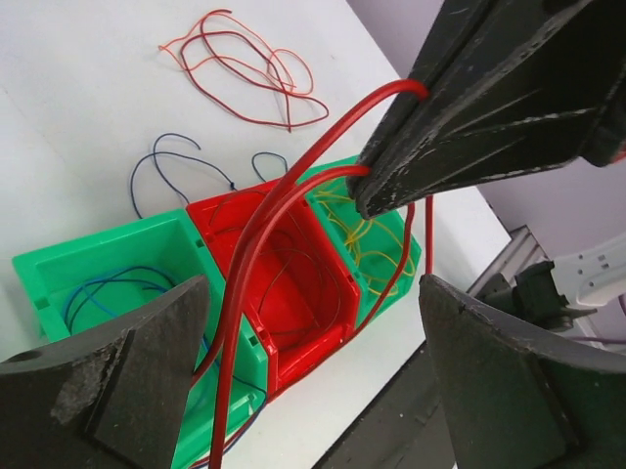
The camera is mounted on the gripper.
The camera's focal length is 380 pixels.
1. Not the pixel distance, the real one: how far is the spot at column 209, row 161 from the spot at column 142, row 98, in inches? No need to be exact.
approximately 4 inches
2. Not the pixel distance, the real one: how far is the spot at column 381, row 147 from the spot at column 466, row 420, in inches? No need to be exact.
approximately 3 inches
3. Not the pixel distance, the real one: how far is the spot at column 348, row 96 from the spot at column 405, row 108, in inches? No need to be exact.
approximately 23 inches
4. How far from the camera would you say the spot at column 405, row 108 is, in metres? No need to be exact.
approximately 0.12 metres
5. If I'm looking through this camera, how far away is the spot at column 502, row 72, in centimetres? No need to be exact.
approximately 10 centimetres
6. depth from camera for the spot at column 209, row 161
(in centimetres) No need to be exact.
approximately 44 centimetres
